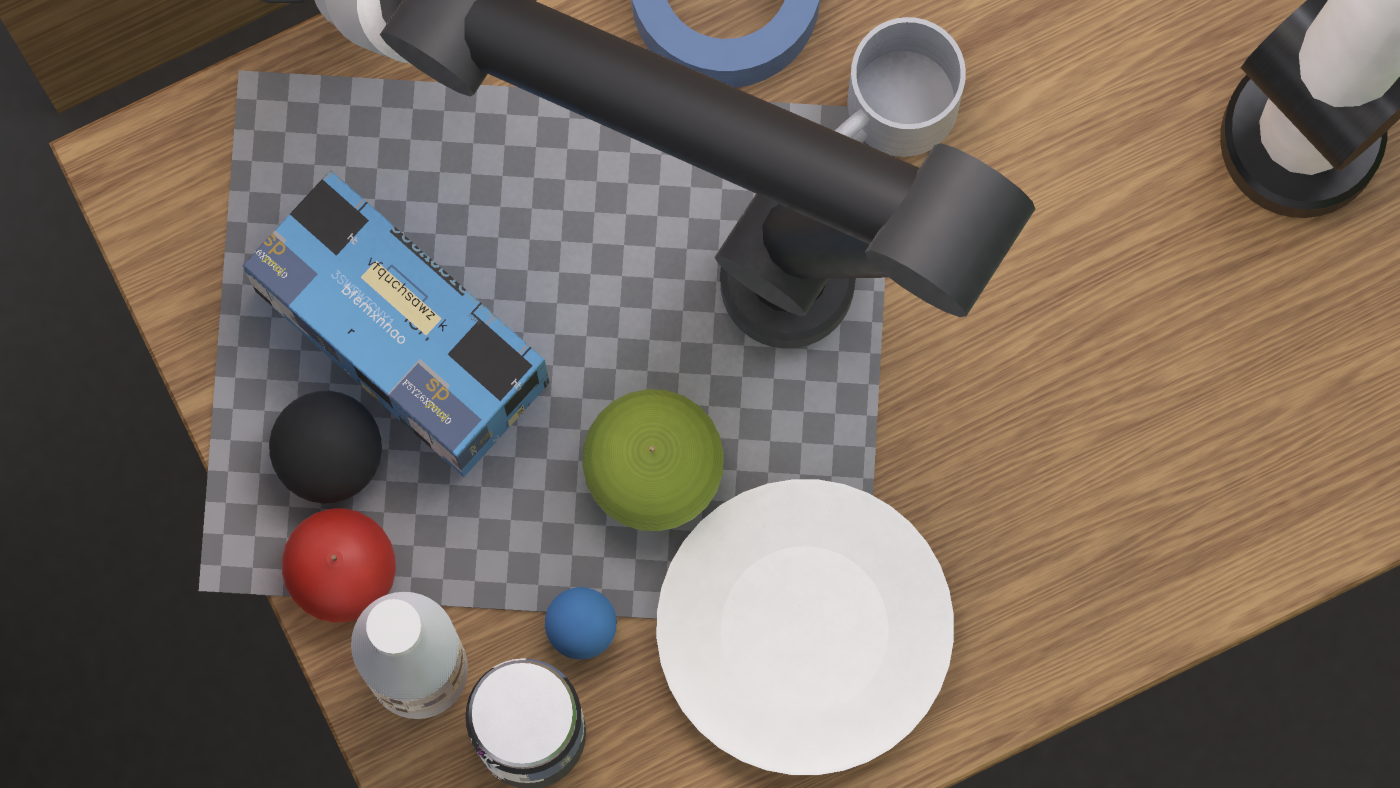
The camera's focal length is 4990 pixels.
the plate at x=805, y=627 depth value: 2.97 m
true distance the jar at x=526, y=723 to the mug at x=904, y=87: 0.47 m
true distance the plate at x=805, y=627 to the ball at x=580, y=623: 0.14 m
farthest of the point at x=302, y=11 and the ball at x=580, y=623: the point at x=302, y=11
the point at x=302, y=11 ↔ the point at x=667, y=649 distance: 1.19 m
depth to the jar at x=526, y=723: 2.84 m
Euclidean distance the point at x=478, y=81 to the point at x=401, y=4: 0.06 m
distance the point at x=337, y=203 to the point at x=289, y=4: 1.11 m
